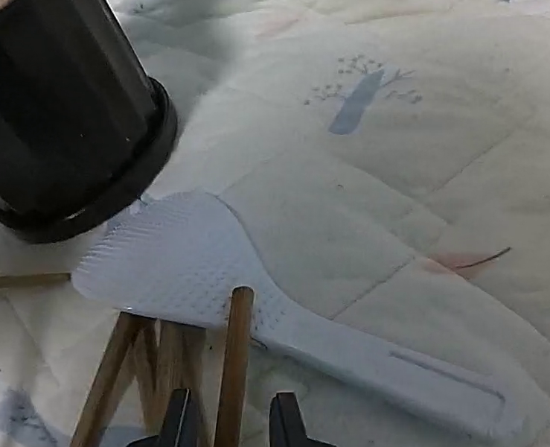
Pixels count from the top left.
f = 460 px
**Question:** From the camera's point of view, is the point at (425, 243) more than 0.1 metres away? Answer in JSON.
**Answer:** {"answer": true}

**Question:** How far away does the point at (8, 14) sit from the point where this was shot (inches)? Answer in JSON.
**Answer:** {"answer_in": 5.0}

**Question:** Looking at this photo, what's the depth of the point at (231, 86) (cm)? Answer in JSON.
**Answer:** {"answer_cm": 23.8}

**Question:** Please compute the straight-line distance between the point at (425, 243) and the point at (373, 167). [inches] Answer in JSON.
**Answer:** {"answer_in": 1.6}

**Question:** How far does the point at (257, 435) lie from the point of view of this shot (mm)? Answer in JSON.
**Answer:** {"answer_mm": 132}

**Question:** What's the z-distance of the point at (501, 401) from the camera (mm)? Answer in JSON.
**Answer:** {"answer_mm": 120}

